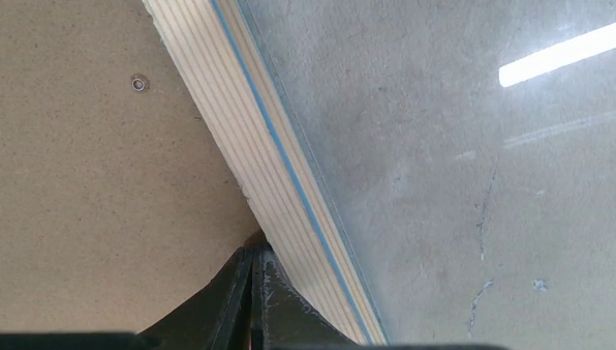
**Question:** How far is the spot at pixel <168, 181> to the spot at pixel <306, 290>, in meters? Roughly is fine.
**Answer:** 0.05 meters

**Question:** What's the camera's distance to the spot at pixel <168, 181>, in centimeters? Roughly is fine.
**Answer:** 14 centimeters

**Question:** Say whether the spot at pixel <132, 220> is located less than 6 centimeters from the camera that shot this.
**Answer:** no

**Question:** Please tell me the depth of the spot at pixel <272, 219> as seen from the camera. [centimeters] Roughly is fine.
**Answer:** 13 centimeters

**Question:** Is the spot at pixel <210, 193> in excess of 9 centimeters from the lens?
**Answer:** yes

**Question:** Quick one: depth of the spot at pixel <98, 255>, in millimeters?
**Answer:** 147 millimeters

